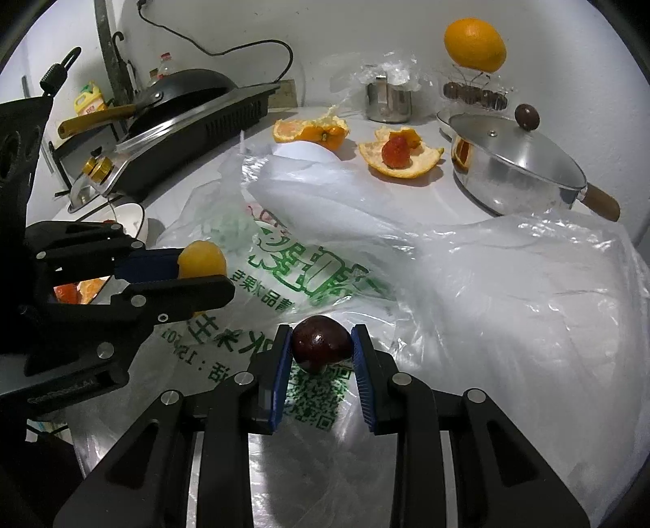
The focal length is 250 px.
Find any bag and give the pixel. x=309, y=268
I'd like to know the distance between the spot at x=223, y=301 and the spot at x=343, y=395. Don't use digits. eight centimetres
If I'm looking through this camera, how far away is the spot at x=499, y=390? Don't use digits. ten centimetres
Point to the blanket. not found
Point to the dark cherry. x=321, y=343
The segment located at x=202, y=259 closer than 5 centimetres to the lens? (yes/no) no
